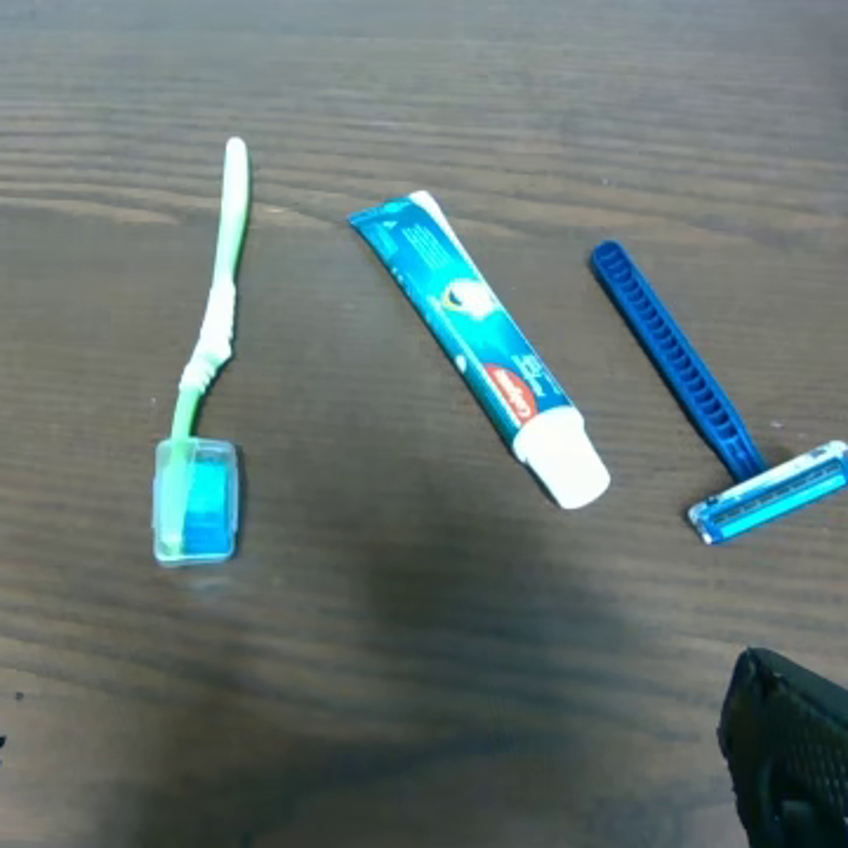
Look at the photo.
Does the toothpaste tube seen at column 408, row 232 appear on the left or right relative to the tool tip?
right
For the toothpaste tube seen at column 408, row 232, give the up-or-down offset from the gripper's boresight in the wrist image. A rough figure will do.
up: 15 millimetres
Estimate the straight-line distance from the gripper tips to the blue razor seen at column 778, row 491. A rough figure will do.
172 millimetres
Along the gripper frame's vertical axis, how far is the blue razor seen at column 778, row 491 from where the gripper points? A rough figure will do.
down: 39 millimetres
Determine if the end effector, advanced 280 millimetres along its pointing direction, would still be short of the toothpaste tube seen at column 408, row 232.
no
